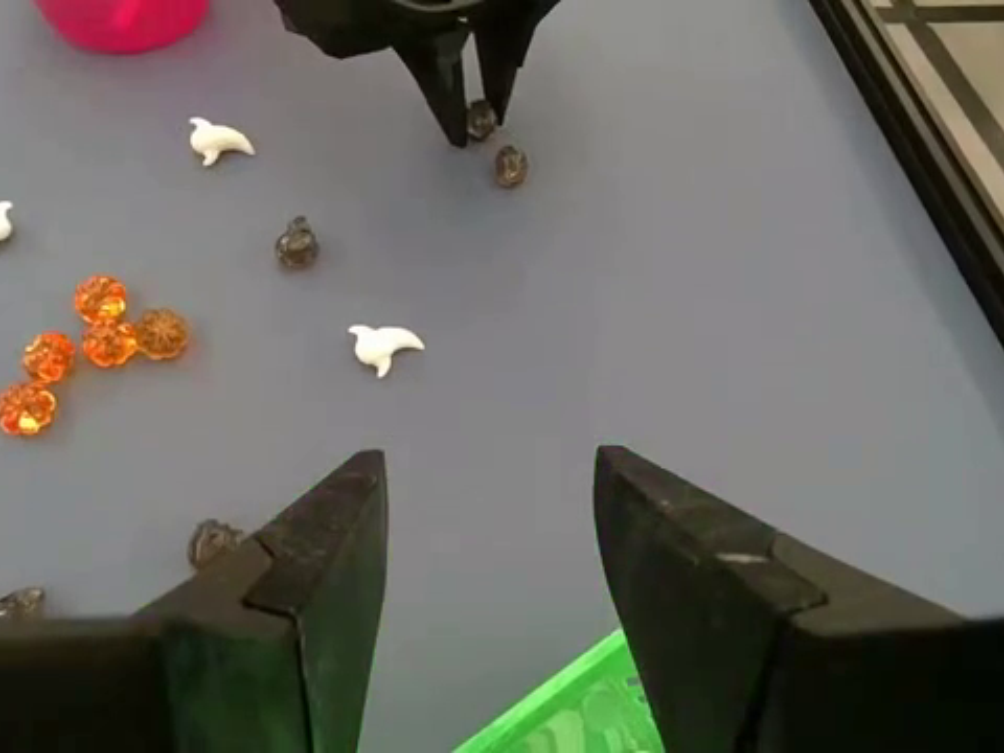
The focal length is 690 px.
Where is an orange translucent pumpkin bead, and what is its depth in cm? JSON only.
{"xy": [99, 293], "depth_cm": 31.4}
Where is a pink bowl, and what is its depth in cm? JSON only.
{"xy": [122, 30], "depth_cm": 38.5}
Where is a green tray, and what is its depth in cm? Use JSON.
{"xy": [582, 714], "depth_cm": 23.6}
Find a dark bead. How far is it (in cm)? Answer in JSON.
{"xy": [298, 247], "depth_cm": 32.9}
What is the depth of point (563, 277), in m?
0.34
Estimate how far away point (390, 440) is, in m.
0.30
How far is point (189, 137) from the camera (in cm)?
37.0
